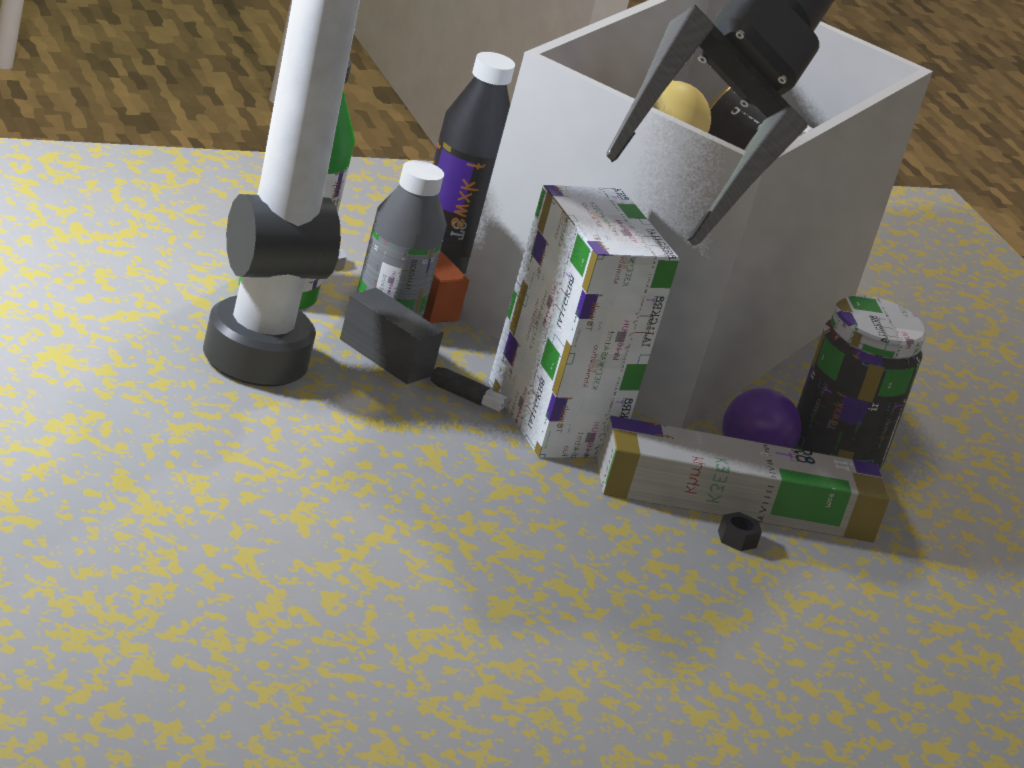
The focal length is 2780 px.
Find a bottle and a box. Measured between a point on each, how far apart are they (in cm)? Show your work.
Bottle: at (407, 238), depth: about 199.9 cm
Box: at (741, 479), depth: about 192.0 cm
Gap across the image: about 28.9 cm
Depth gap = 199.9 - 192.0 = 7.9 cm
Total distance = sqrt(gap across the image^2 + depth gap^2) = sqrt(28.9^2 + 7.9^2) = 30.0 cm
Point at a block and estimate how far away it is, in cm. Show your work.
Location: (391, 335)
Edge pixels: (348, 307), (434, 364)
Apparent size = sqrt((434 - 348)^2 + (364 - 307)^2) = 103 px
Real size: about 7.5 cm
Depth = focal length * real size / apparent size = 2780 * 7.5 / 103 = 202.4 cm
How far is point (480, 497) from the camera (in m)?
1.877
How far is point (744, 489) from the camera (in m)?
1.924
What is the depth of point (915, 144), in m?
4.265
